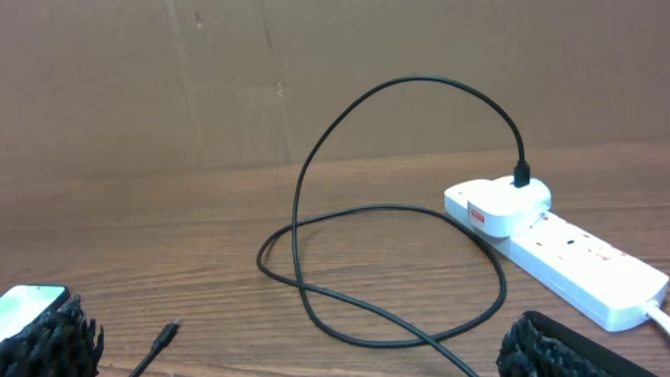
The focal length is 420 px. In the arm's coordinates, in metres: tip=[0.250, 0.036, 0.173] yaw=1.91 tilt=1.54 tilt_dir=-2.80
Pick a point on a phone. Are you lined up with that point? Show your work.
Phone: pixel (26, 300)
Spot straight below the gripper: below the picture
Offset right in the picture ≈ -0.321 m
Offset up in the picture ≈ 0.253 m
Picture right, in the arm's axes = (cos(yaw), sin(yaw)) = (cos(1.91), sin(1.91)) = (-0.333, 0.943)
Picture up, in the arm's axes = (-sin(yaw), cos(yaw)) = (-0.943, -0.333)
Move = offset right × picture right + offset up × picture up = -0.321 × (-0.333, 0.943) + 0.253 × (-0.943, -0.333) = (-0.132, -0.387) m
New position = tip + move = (0.250, 0.036) + (-0.132, -0.387) = (0.118, -0.351) m
Distance to move = √((-0.132)² + (-0.387)²) = 0.409 m
Lined up (within 0.02 m)? 0.409 ≥ 0.02, so no
